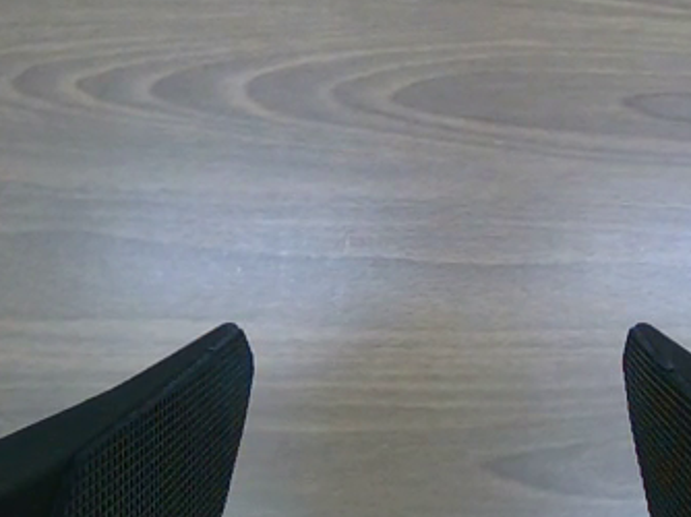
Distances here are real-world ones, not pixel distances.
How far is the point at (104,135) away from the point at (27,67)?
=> 3.9cm
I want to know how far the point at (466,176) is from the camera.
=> 32.0cm
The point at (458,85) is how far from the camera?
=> 32.2cm
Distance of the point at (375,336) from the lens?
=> 31.7cm
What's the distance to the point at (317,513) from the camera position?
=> 31.4cm
